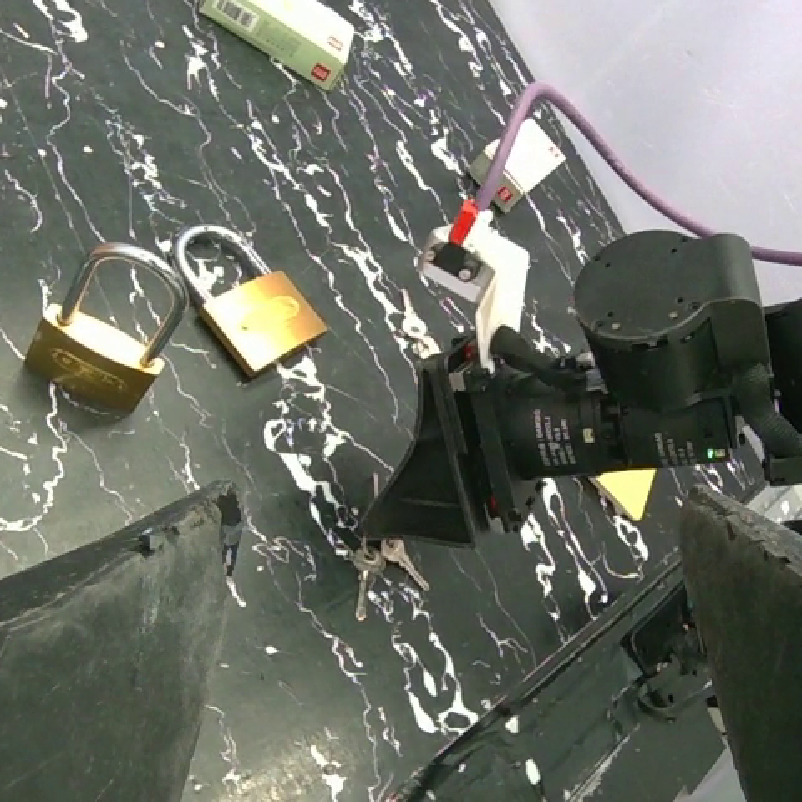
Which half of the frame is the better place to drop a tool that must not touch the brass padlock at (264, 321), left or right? right
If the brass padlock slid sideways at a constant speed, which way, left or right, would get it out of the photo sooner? left
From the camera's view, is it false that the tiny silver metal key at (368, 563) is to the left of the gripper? no
